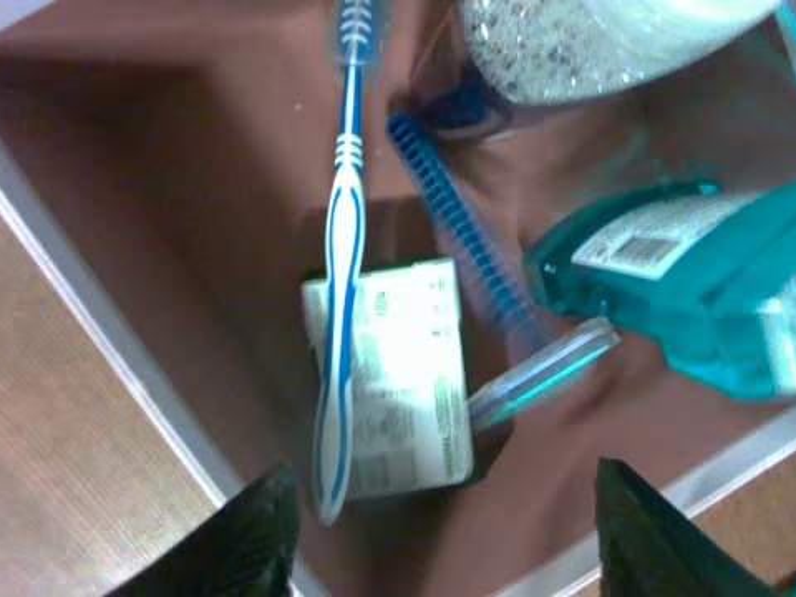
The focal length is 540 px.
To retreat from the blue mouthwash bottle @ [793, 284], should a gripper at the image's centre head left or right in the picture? left
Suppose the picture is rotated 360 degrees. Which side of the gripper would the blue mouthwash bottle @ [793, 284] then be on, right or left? right
